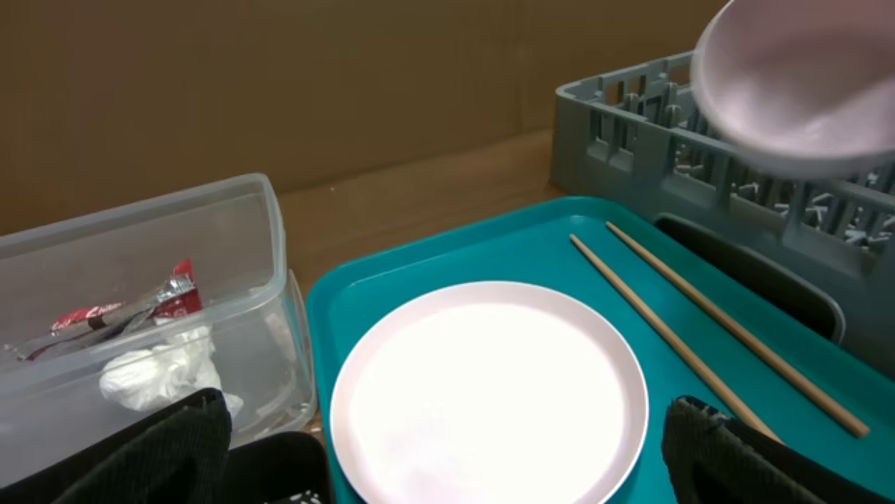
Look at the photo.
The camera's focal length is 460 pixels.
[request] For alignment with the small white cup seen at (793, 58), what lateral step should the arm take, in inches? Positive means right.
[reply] 7.7
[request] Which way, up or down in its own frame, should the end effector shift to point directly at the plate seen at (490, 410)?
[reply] down
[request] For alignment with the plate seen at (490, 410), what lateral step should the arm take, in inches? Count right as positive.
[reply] 1.0
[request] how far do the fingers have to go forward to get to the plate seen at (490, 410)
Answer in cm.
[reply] 13.6
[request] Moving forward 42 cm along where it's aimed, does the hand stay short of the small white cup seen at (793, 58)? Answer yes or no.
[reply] No
